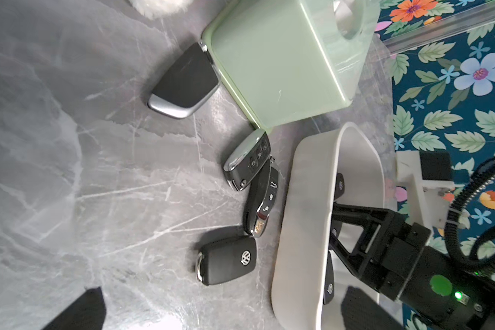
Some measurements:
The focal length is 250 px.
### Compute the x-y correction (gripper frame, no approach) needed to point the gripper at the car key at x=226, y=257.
left by 0.2 centimetres, down by 8.4 centimetres

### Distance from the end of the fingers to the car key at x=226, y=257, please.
12.9 centimetres

